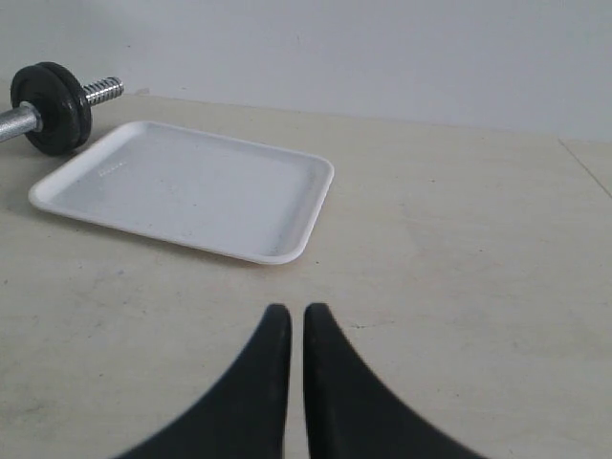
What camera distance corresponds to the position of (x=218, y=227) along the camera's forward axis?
43.4 cm

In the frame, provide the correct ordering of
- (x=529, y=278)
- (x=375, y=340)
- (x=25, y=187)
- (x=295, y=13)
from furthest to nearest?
(x=295, y=13) > (x=25, y=187) > (x=529, y=278) > (x=375, y=340)

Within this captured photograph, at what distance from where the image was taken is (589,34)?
59.5 centimetres

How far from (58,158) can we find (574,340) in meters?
0.518

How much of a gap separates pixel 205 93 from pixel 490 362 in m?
0.504

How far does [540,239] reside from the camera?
465mm

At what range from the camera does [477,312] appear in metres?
0.376

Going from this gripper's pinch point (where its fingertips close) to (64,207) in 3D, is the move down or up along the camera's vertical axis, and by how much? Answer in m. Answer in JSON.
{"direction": "up", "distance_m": 0.033}

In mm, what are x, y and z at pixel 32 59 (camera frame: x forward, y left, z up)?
(647, 370, 203)

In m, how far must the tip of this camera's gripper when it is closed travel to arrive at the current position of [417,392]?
0.222

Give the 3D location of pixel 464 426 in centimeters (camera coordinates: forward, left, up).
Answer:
(29.4, -9.9, -13.4)

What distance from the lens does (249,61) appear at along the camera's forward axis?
0.633 m

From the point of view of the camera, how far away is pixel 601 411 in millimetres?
311

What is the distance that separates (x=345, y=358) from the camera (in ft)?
0.294

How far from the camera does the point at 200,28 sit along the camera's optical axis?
61.2 cm

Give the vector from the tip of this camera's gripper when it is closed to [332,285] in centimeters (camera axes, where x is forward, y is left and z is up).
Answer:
(26.4, -2.4, -3.1)

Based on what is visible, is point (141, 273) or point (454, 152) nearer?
point (141, 273)

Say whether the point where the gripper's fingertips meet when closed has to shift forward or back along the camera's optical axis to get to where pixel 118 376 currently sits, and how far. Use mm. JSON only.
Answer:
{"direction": "forward", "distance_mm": 179}

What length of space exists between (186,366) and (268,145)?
0.310 m

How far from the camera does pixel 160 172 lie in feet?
1.647

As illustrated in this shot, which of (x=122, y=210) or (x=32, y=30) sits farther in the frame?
(x=32, y=30)

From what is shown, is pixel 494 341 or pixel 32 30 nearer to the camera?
pixel 494 341

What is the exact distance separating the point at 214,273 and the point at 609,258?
0.368m

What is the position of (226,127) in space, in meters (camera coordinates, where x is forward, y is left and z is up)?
(0.605, 0.100, 0.104)

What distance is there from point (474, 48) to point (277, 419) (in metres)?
0.631

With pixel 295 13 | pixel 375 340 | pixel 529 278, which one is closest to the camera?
pixel 375 340

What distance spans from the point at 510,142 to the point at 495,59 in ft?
0.369
